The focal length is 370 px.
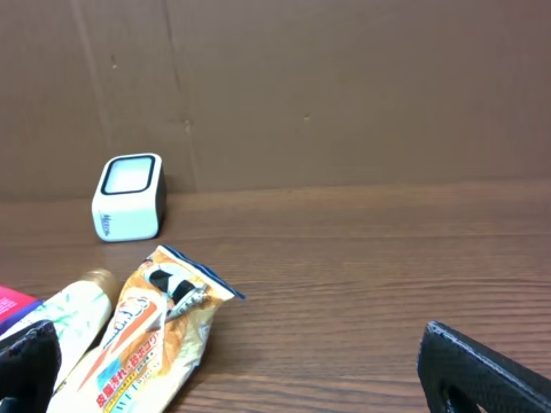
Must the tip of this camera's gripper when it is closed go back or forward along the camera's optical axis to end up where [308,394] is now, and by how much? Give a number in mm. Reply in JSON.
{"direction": "forward", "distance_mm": 194}

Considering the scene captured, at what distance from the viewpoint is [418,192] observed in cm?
59.7

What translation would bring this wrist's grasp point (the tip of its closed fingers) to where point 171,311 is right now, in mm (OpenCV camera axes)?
(-70, 47, 187)

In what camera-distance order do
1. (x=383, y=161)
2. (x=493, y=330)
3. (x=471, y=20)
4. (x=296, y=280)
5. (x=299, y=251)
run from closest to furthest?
(x=493, y=330) → (x=296, y=280) → (x=299, y=251) → (x=471, y=20) → (x=383, y=161)

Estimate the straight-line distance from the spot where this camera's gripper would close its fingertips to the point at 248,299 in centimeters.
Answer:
30.1

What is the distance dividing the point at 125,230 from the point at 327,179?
0.331 m

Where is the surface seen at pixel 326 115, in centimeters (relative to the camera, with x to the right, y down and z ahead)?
(7.7, -14.1, 58.6)

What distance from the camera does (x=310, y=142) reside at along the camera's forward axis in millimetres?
606

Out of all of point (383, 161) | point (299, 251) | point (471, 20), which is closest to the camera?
point (299, 251)

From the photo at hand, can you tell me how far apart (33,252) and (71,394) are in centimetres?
31.1

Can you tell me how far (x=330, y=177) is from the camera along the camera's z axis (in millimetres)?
631

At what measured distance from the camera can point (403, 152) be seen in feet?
1.996

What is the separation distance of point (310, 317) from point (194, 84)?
39.7cm

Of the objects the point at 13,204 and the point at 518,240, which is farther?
the point at 13,204

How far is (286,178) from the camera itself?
63.5 cm

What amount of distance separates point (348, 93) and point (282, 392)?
434mm

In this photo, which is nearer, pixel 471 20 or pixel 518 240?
pixel 518 240

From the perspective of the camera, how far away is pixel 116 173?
20.80 inches

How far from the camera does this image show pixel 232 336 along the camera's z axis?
0.342m

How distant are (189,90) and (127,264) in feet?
0.944

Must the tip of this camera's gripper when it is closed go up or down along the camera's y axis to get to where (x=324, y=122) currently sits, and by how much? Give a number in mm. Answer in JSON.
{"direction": "up", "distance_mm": 166}

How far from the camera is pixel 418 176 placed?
0.625 m

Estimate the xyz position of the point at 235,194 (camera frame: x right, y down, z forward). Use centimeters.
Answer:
(-6.8, -2.0, 63.0)

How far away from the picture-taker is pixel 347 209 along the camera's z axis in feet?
1.833

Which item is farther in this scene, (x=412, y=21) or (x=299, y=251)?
(x=412, y=21)

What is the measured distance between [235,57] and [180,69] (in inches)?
3.45

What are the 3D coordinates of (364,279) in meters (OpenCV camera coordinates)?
(0.094, 0.078, 0.412)
